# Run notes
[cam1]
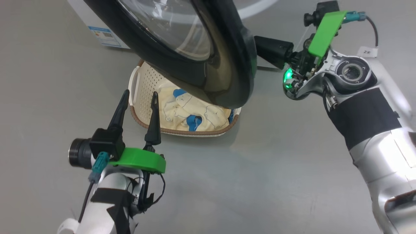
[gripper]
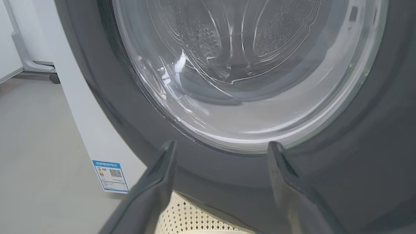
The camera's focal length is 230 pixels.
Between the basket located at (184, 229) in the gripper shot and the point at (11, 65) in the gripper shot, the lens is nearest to the basket located at (184, 229) in the gripper shot.
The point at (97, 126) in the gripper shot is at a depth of 464 millimeters.
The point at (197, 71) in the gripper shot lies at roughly 408 millimeters from the camera.
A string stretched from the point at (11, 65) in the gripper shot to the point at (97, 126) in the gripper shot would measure 906 millimeters.
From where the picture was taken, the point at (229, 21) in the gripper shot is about 365 millimeters away.
